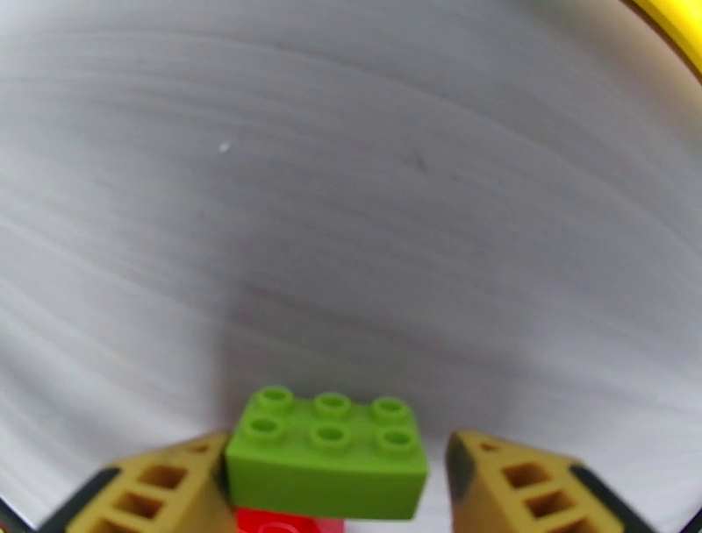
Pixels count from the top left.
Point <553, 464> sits 63 mm from the camera.
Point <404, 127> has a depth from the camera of 93 mm.
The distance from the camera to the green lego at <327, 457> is 72 mm.
